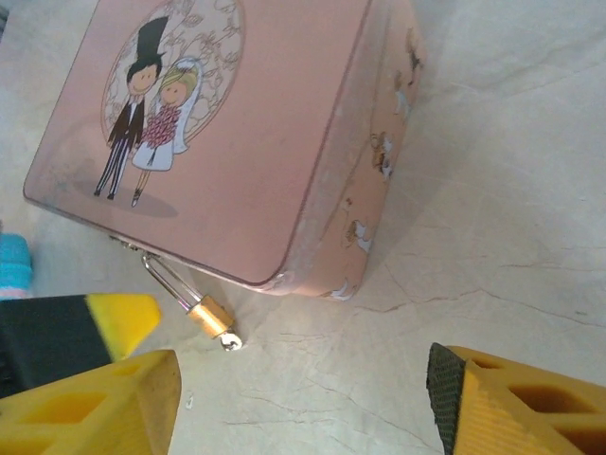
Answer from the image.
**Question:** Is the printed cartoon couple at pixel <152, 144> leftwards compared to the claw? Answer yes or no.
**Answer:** yes

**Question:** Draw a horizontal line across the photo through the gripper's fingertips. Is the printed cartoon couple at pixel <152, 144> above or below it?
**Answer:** above

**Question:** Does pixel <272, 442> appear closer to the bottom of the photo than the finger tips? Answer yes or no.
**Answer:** yes

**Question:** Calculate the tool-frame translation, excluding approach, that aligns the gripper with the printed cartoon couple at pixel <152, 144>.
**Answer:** left 85 mm, then up 22 mm

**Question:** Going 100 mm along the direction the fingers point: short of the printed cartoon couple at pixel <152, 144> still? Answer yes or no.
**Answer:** yes

